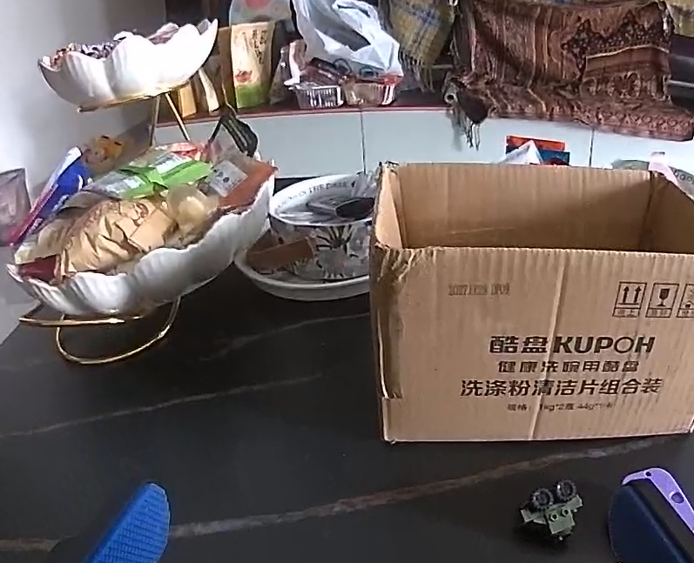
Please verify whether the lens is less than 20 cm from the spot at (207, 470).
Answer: No
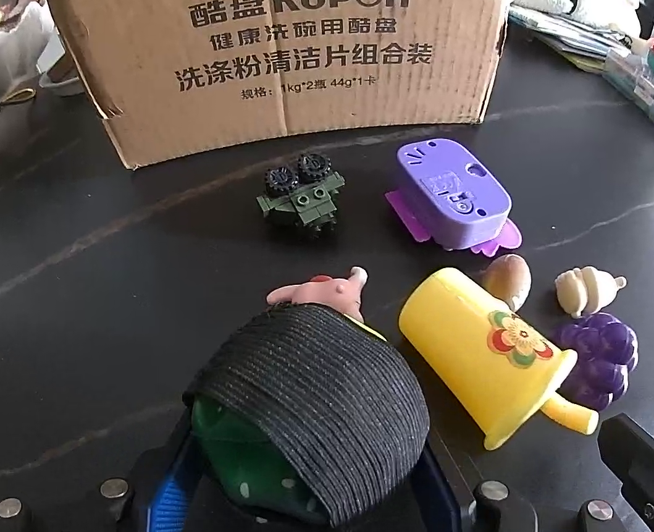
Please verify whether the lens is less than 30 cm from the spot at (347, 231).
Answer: Yes
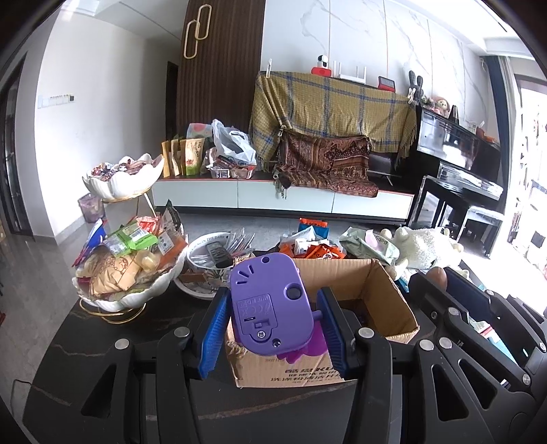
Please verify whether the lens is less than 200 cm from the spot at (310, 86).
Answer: Yes
